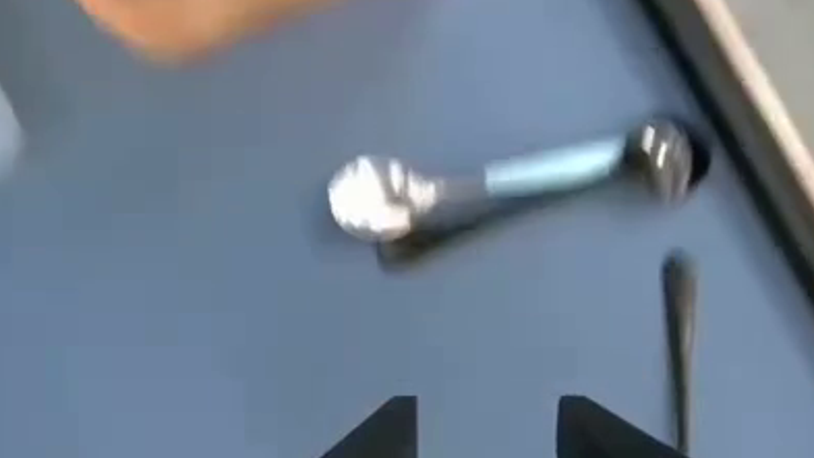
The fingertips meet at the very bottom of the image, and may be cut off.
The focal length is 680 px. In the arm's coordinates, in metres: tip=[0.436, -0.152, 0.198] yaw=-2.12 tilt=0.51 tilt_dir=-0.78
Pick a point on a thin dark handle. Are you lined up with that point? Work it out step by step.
Thin dark handle: pixel (674, 342)
Spot straight below the gripper: (409, 421)
Offset right in the picture ≈ 0.129 m
Offset up in the picture ≈ 0.038 m
Picture right, in the arm's axes = (cos(yaw), sin(yaw)) = (cos(-2.12), sin(-2.12)) = (-0.522, -0.853)
Picture up, in the arm's axes = (-sin(yaw), cos(yaw)) = (0.853, -0.522)
Move = offset right × picture right + offset up × picture up = 0.129 × (-0.522, -0.853) + 0.038 × (0.853, -0.522) = (-0.035, -0.130) m
New position = tip + move = (0.436, -0.152) + (-0.035, -0.130) = (0.401, -0.282) m
Length of the move = √((-0.035)² + (-0.130)²) = 0.135 m
Lined up (within 0.02 m)? 0.135 ≥ 0.02, so no
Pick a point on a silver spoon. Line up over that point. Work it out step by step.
Silver spoon: pixel (504, 173)
Spot straight below the gripper: (409, 421)
Offset right in the picture ≈ 0.041 m
Offset up in the picture ≈ 0.112 m
Picture right, in the arm's axes = (cos(yaw), sin(yaw)) = (cos(-2.12), sin(-2.12)) = (-0.522, -0.853)
Picture up, in the arm's axes = (-sin(yaw), cos(yaw)) = (0.853, -0.522)
Move = offset right × picture right + offset up × picture up = 0.041 × (-0.522, -0.853) + 0.112 × (0.853, -0.522) = (0.074, -0.093) m
New position = tip + move = (0.436, -0.152) + (0.074, -0.093) = (0.510, -0.245) m
Length of the move = √(0.074² + (-0.093)²) = 0.119 m
Lined up to begin with (within 0.02 m)? 0.119 ≥ 0.02, so no
